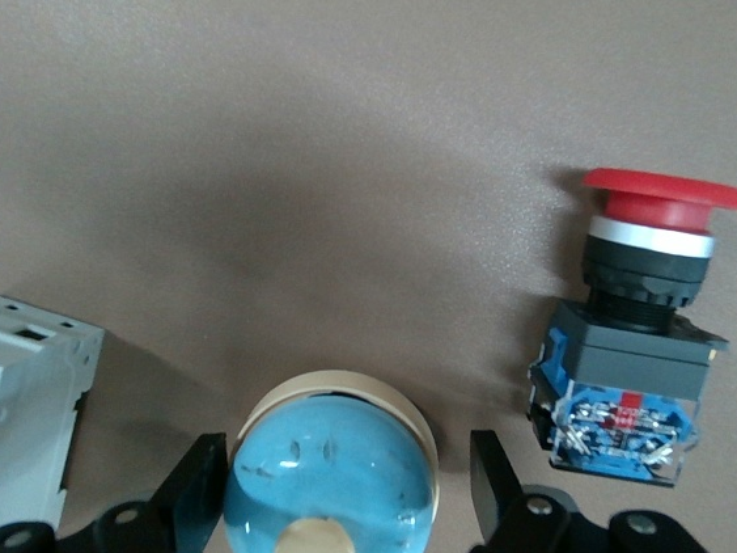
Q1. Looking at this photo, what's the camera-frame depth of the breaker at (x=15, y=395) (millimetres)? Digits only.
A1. 125

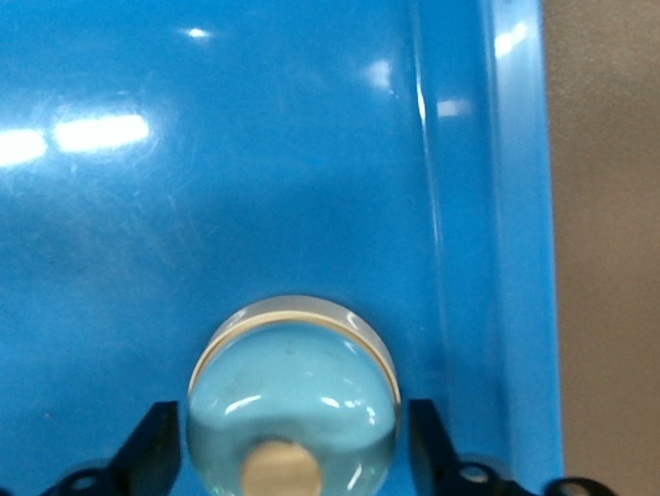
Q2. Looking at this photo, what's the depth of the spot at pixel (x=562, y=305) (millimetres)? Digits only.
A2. 159

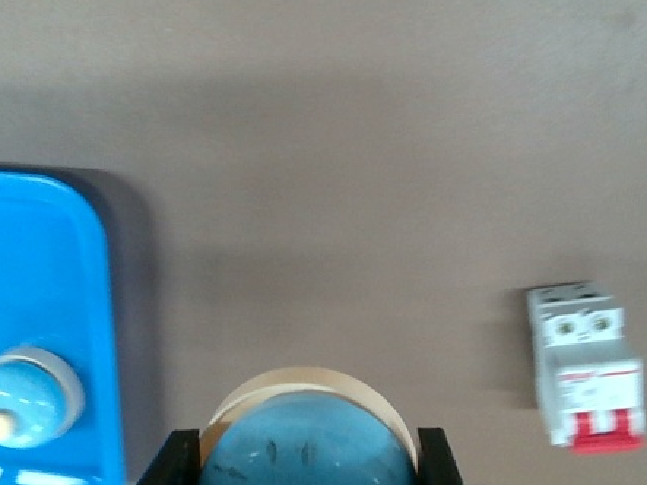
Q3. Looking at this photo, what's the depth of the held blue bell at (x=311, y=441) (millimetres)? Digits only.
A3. 135

